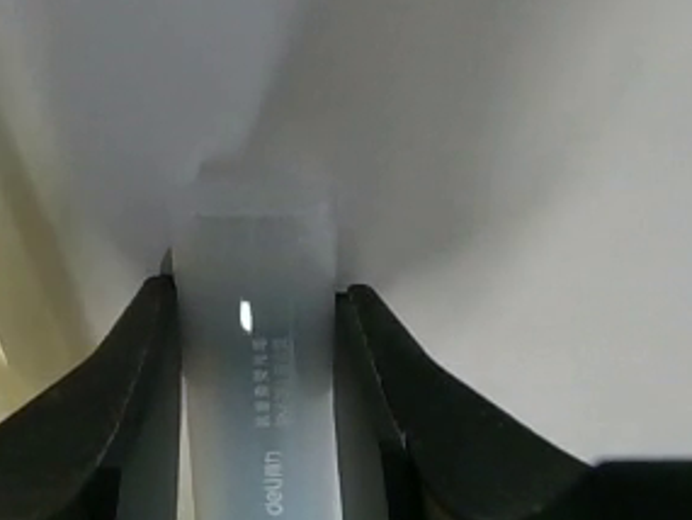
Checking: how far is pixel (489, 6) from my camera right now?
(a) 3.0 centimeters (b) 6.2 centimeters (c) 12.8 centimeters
(c)
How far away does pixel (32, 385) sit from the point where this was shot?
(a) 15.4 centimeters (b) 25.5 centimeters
(a)
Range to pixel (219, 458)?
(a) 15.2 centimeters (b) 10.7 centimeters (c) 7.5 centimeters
(a)
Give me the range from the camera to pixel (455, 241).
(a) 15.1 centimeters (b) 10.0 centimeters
(a)
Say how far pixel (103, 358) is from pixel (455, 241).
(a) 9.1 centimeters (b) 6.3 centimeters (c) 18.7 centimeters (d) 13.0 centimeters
(b)
